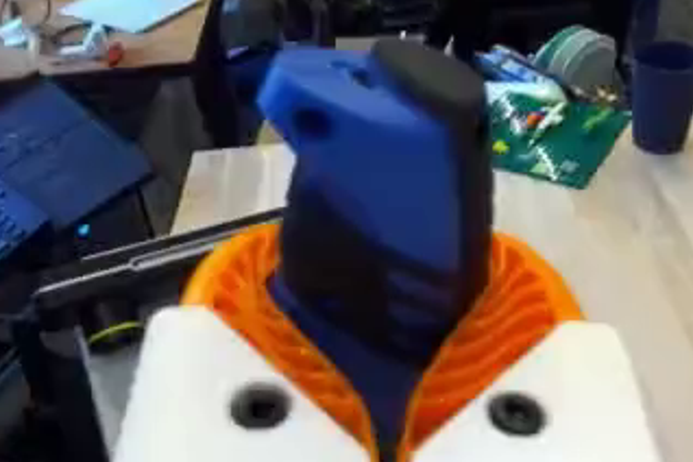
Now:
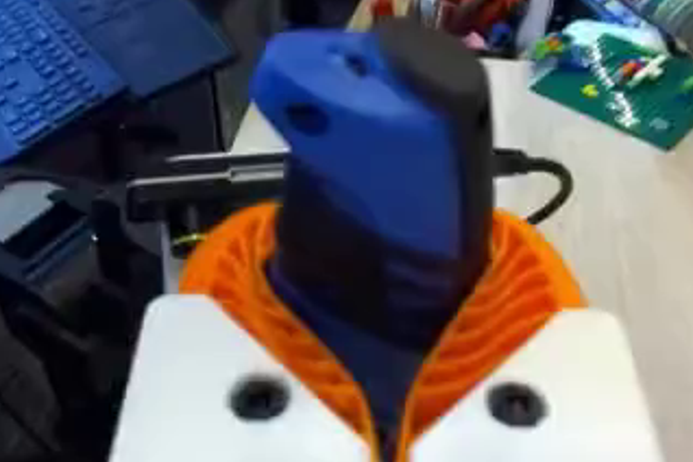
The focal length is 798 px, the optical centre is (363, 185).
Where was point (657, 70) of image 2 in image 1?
[558, 117]
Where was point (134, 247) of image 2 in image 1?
[54, 357]
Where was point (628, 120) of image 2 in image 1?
[540, 167]
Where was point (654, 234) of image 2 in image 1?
[583, 269]
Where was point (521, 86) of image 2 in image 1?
hidden
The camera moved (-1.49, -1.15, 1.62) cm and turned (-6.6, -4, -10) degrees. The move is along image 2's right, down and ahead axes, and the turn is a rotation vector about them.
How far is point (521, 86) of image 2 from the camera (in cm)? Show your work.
Same point in image 1: hidden, so can't triangulate
Depth by eye ≈ 86.3 cm
